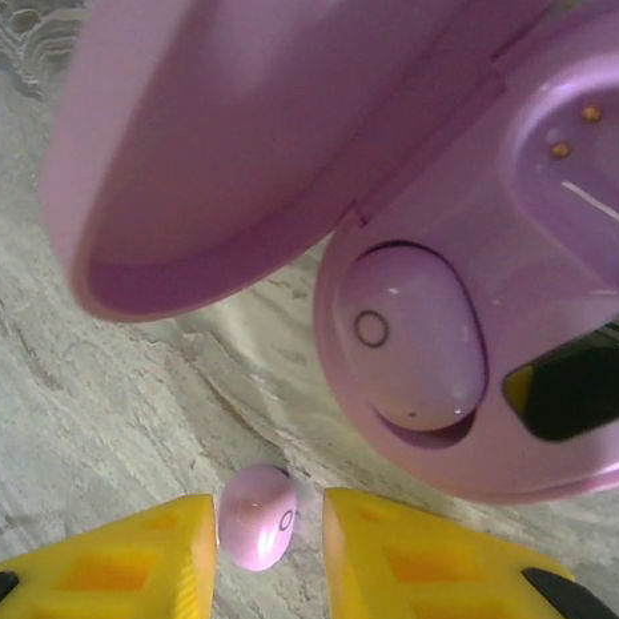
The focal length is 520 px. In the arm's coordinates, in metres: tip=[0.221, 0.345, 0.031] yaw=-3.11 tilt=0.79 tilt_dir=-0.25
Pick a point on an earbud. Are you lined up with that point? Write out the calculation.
Earbud: pixel (405, 320)
Spot straight below the gripper: (296, 500)
Offset right in the picture ≈ 0.030 m
Offset up in the picture ≈ 0.043 m
Picture right, in the arm's axes = (cos(yaw), sin(yaw)) = (cos(-3.11), sin(-3.11)) = (-1.000, -0.032)
Picture up, in the arm's axes = (-sin(yaw), cos(yaw)) = (0.032, -1.000)
Move = offset right × picture right + offset up × picture up = 0.030 × (-1.000, -0.032) + 0.043 × (0.032, -1.000) = (-0.029, -0.044) m
Target = tip + move = (0.221, 0.345) + (-0.029, -0.044) = (0.192, 0.301) m
Distance to move = √((-0.029)² + (-0.044)²) = 0.053 m
Lined up (within 0.02 m)? 0.053 ≥ 0.02, so no
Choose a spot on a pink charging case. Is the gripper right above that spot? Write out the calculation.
Pink charging case: pixel (485, 152)
Spot straight below the gripper: (296, 500)
Offset right in the picture ≈ 0.036 m
Offset up in the picture ≈ 0.060 m
Picture right, in the arm's axes = (cos(yaw), sin(yaw)) = (cos(-3.11), sin(-3.11)) = (-1.000, -0.032)
Picture up, in the arm's axes = (-sin(yaw), cos(yaw)) = (0.032, -1.000)
Move = offset right × picture right + offset up × picture up = 0.036 × (-1.000, -0.032) + 0.060 × (0.032, -1.000) = (-0.034, -0.061) m
Target = tip + move = (0.221, 0.345) + (-0.034, -0.061) = (0.187, 0.284) m
Distance to move = √((-0.034)² + (-0.061)²) = 0.070 m
Lined up (within 0.02 m)? 0.070 ≥ 0.02, so no
